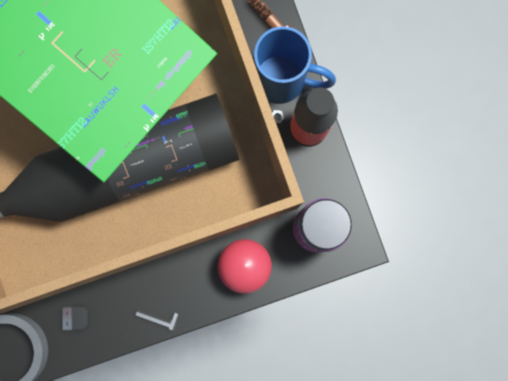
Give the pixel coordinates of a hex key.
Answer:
(159, 320)

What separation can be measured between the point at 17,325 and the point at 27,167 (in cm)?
19.8

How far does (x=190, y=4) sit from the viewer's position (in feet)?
2.940

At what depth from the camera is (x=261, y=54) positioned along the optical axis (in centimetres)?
83.9

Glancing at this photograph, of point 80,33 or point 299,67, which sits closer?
point 80,33

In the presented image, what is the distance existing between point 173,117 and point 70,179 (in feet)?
0.464

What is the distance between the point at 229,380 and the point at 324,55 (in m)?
0.910

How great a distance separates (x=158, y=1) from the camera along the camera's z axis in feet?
2.410

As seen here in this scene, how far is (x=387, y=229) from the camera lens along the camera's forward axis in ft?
5.906

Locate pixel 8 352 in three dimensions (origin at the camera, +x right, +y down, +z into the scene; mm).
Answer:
(-313, 207, 856)

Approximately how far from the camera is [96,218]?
0.869 metres

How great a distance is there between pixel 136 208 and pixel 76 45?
0.780 feet

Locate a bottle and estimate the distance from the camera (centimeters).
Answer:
(313, 117), 74.6 centimeters

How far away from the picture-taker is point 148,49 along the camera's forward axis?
0.734 m

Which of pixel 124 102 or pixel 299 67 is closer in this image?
pixel 124 102

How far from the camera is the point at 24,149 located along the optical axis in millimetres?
878

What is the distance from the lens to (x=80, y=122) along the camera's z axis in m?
0.722

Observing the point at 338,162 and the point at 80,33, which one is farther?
the point at 338,162

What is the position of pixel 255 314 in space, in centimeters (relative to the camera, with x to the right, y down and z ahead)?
(0.3, 32.9, 177.9)
